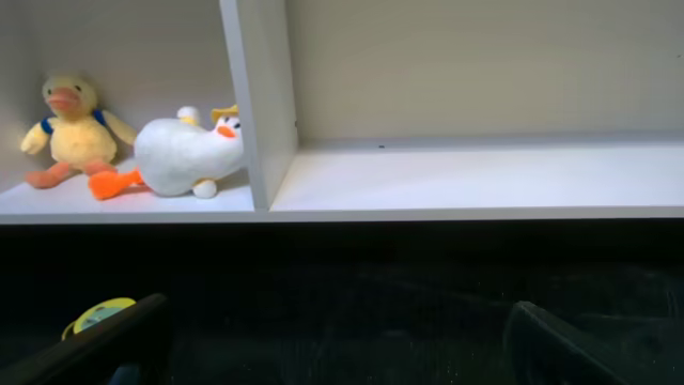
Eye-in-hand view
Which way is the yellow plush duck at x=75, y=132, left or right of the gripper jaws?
left
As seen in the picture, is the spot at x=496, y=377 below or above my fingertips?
below
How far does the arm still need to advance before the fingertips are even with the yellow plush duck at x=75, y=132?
roughly 30.6 centimeters
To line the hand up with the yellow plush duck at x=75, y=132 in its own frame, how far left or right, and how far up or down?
30.9 centimeters to the left, 5.0 centimeters down
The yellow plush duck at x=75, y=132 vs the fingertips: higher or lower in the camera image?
higher
